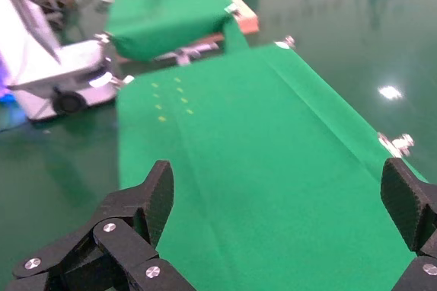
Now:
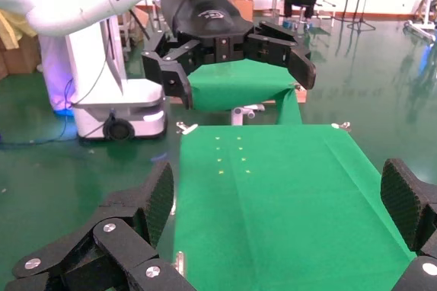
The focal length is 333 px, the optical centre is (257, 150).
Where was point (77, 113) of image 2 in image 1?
[18, 95]
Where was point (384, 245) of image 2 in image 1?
[335, 155]
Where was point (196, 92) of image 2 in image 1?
[129, 42]
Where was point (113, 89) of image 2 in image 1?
[47, 61]
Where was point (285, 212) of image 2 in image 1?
[232, 146]
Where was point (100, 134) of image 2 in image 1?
[51, 112]
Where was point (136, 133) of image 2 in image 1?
[88, 102]
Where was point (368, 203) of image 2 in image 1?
[316, 117]
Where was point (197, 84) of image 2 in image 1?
[128, 33]
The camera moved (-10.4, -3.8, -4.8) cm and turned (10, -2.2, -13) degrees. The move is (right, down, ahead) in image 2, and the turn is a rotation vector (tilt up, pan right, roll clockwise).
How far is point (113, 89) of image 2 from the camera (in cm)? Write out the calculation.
Match in image 1: (47, 61)
Lens distortion: small
With the camera's turn undone = (47, 61) rotated by (-10, 2.2, 13) degrees = (90, 82)
Shift in x = 90 - 113 = -23 px
Pixels from centre = 90 - 257 = -167 px
Depth = (focal length * move right - pixels from centre * move ahead) / shift = (333 * (-10.4) - (-167) * (-4.8)) / (-23) = (-3463.2 - 801.6) / (-23) = -4264.8 / (-23) = 185.4 cm
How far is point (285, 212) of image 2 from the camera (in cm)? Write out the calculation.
Match in image 1: (232, 146)
Lens distortion: small
With the camera's turn undone = (232, 146) rotated by (-10, 2.2, 13) degrees = (239, 200)
Shift in x = 239 - 285 = -46 px
Pixels from centre = 239 - 257 = -18 px
Depth = (focal length * move right - pixels from centre * move ahead) / shift = (333 * (-10.4) - (-18) * (-4.8)) / (-46) = (-3463.2 - 86.4) / (-46) = -3549.6 / (-46) = 77.2 cm
